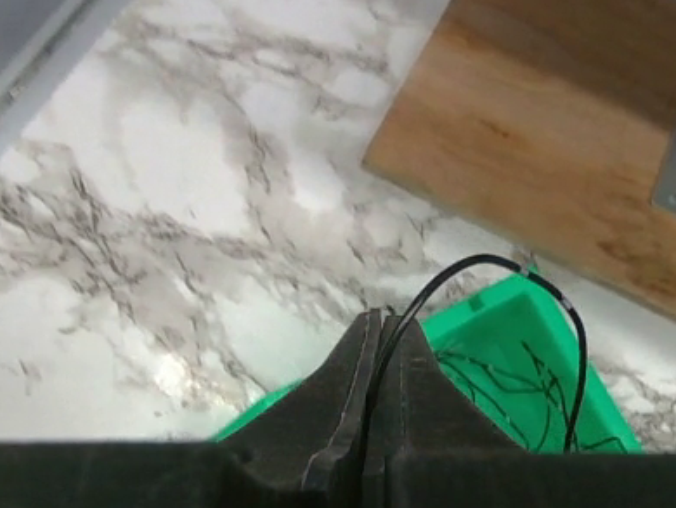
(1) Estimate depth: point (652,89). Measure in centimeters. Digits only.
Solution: 42.9
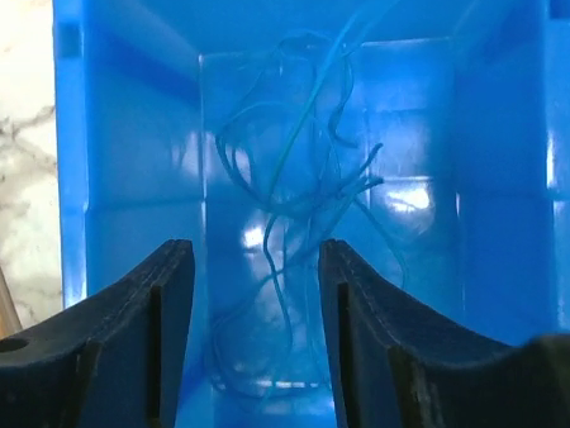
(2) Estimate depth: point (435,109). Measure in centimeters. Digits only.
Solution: 23.6
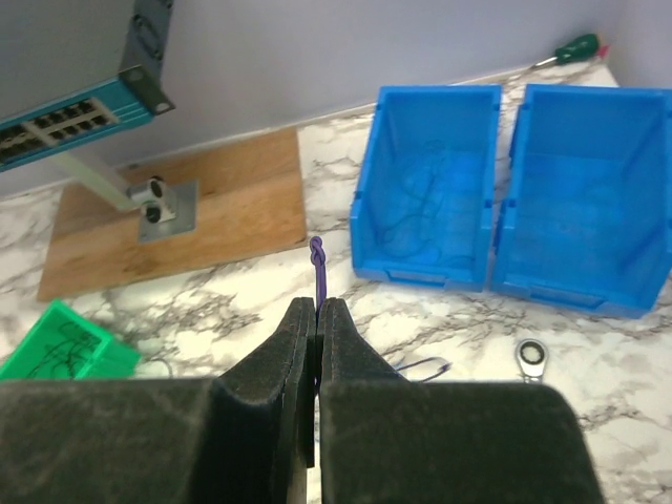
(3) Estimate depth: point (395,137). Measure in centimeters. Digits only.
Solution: 59.3
